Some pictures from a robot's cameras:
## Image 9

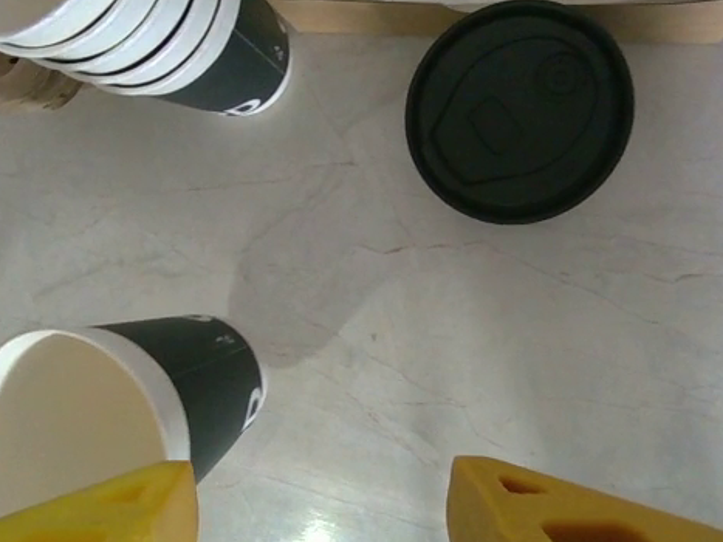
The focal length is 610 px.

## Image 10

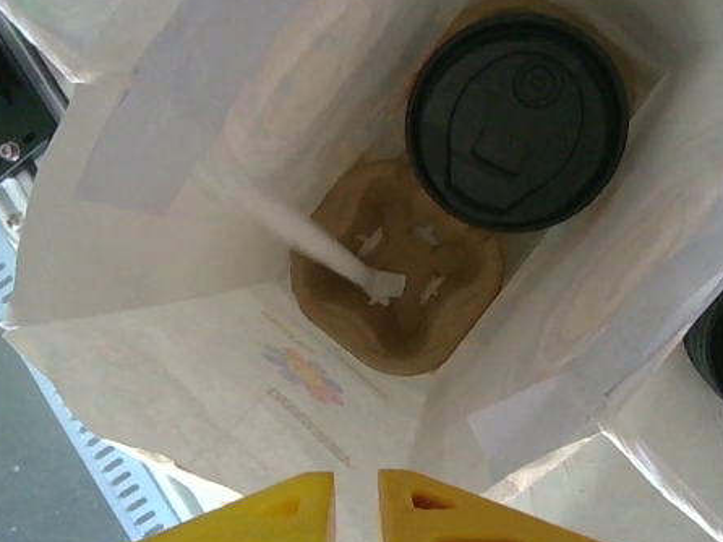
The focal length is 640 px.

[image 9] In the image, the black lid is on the right.
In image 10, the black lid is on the right.
